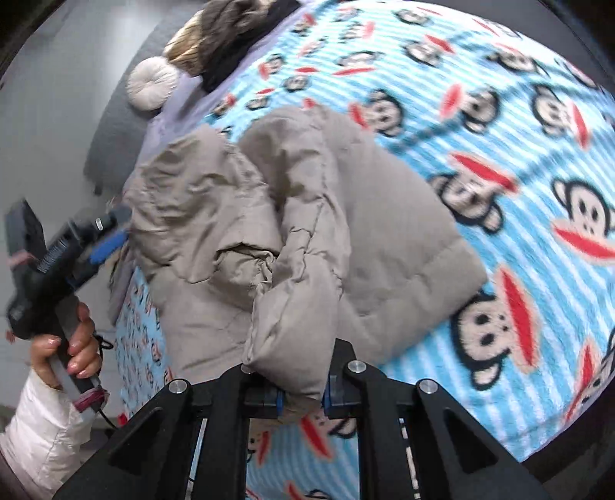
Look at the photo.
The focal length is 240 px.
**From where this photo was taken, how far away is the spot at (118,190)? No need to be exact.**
54 in

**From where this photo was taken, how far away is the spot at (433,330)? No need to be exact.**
6 in

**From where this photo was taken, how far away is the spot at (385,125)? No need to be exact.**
8 in

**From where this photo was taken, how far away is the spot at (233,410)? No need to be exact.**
2 in

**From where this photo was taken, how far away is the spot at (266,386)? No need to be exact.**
3 in

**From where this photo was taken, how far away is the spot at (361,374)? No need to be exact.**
3 in

